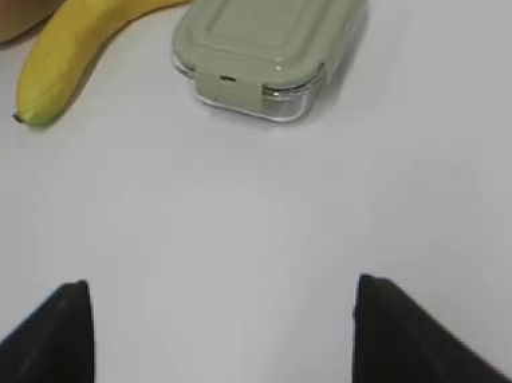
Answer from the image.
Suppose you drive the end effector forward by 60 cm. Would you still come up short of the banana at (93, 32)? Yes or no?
No
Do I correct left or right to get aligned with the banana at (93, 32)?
left
